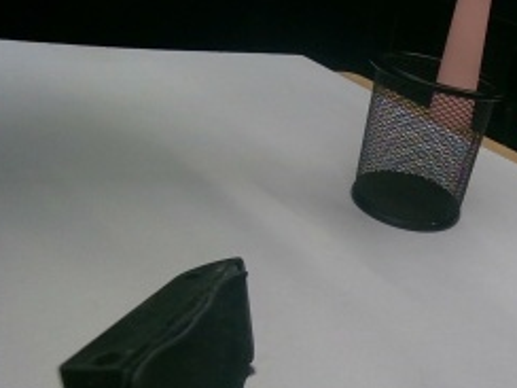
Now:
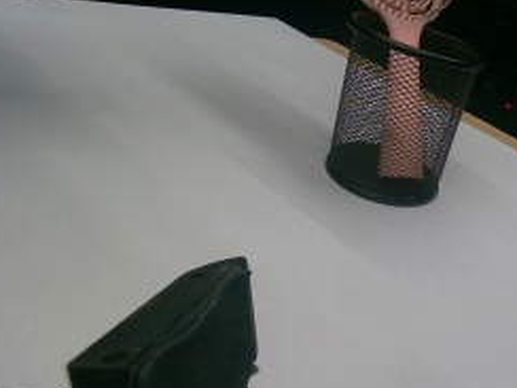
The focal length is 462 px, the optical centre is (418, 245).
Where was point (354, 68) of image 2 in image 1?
[378, 98]
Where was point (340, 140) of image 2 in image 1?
[364, 170]
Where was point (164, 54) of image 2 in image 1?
[200, 94]
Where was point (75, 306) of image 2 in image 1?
hidden
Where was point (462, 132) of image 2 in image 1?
[483, 157]
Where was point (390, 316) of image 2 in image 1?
[416, 338]
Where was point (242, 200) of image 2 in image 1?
[274, 229]
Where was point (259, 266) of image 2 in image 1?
[291, 291]
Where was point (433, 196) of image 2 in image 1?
[455, 220]
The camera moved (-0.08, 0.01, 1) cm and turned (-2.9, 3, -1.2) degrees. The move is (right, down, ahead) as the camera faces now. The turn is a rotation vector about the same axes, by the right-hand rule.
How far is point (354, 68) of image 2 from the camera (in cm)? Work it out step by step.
In image 1: (378, 98)
Lens distortion: small
Corrected for the turn = (378, 98) rotated by (2.9, -3, 1.2) degrees = (356, 70)
Disparity in x = 356 − 354 = 2 px, too small to triangulate
Depth ≈ 27.7 cm
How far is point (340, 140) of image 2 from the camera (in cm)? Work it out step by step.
In image 1: (364, 170)
Lens distortion: small
Corrected for the turn = (364, 170) rotated by (2.9, -3, 1.2) degrees = (341, 144)
Disparity in y = 144 − 140 = 4 px, too small to triangulate
Depth ≈ 30.2 cm
